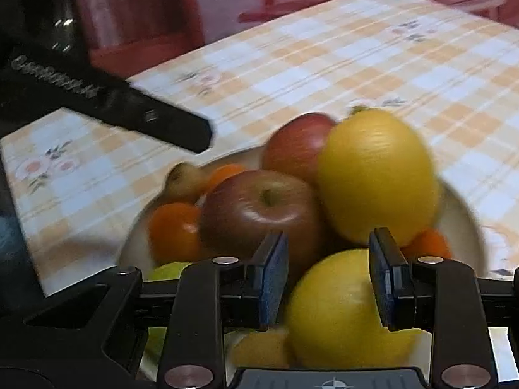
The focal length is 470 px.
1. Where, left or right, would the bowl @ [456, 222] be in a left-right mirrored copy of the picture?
left
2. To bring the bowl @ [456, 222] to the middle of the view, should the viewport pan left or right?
right
